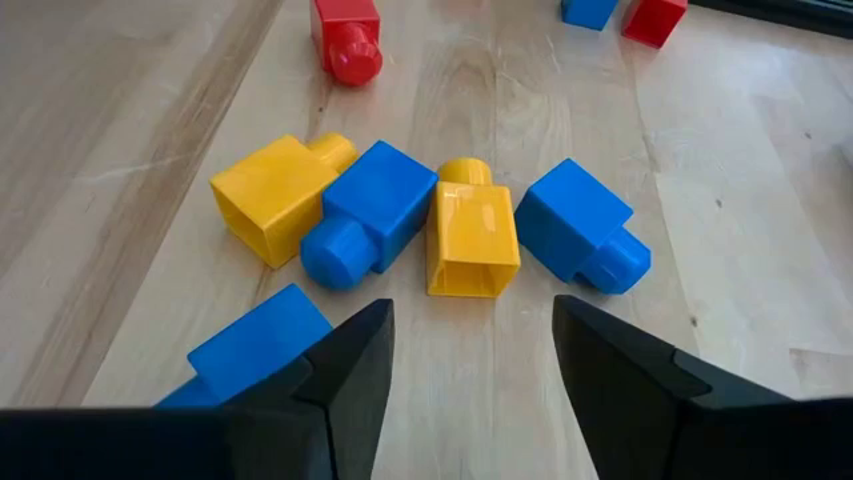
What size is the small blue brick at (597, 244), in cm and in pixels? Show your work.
True size ≈ 5.8 cm
Endpoints: (531, 186), (636, 279)
Size in the image = sqrt((636 - 531)^2 + (279 - 186)^2) = 140 px
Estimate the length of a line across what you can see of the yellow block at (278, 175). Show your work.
True size ≈ 3.4 cm
Endpoints: (254, 153), (321, 214)
Size in the image = sqrt((321 - 254)^2 + (214 - 153)^2) = 91 px
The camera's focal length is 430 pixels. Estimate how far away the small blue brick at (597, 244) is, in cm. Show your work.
Distance = focal length * true size / size in the image = 430 * 5.8 / 140 = 17.8 cm
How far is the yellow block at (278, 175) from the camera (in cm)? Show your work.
Distance = focal length * true size / size in the image = 430 * 3.4 / 91 = 16.1 cm
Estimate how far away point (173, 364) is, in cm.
15.1
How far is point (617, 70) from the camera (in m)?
0.297
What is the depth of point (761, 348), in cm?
19.6
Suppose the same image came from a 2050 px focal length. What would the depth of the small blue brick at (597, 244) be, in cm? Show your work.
Distance = focal length * true size / size in the image = 2050 * 5.8 / 140 = 84.9 cm
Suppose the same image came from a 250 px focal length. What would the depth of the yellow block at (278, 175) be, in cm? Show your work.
Distance = focal length * true size / size in the image = 250 * 3.4 / 91 = 9.3 cm
